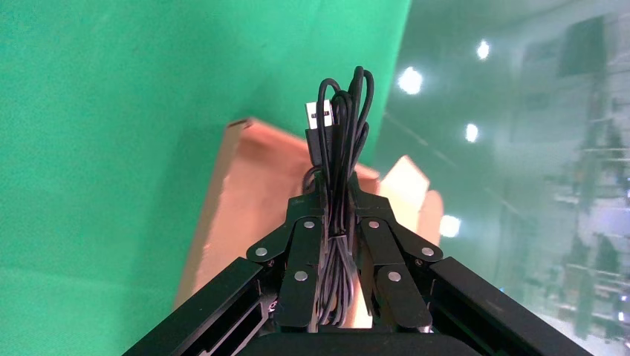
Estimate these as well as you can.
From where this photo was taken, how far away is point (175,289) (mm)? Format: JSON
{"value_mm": 286}
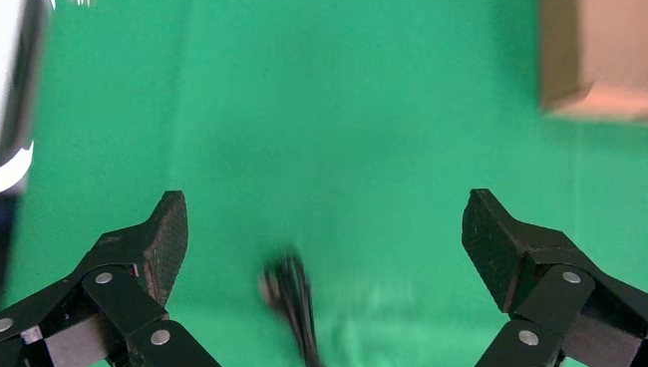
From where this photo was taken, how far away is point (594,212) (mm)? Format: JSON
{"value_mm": 381}
